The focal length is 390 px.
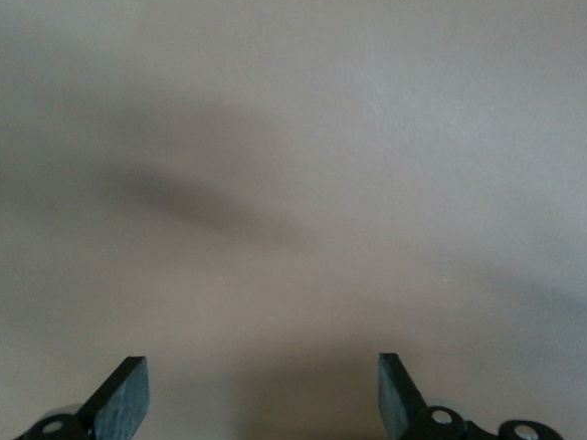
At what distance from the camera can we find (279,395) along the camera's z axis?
41.4 centimetres

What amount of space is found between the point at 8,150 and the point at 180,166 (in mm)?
146

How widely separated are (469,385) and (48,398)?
0.447 metres

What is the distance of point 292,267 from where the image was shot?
1.216 ft

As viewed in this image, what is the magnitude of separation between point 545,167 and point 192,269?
338 mm

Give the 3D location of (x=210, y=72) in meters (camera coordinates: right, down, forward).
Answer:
(-0.068, -0.120, 0.315)

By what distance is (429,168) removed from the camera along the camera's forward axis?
0.348 meters

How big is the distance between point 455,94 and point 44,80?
341 millimetres

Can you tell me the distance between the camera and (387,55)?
0.318m

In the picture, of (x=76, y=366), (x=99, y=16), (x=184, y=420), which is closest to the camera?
(x=99, y=16)

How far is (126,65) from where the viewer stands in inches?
12.23

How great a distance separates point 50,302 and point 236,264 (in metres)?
0.184

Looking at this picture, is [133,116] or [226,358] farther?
[226,358]

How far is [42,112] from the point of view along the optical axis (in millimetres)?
318

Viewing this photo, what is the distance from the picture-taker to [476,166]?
349 mm

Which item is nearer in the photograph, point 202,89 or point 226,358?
point 202,89

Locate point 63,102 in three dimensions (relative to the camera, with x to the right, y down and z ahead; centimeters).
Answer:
(-19.0, -9.7, 31.7)

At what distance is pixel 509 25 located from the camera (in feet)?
1.034

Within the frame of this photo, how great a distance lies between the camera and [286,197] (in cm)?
35.0

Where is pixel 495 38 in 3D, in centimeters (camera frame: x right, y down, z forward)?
(16.6, -14.9, 31.8)

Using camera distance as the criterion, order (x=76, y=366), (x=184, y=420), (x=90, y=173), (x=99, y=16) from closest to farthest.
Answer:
(x=99, y=16) → (x=90, y=173) → (x=76, y=366) → (x=184, y=420)

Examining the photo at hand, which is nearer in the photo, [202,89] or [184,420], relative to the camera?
[202,89]

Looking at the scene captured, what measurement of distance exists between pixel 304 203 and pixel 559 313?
0.290m
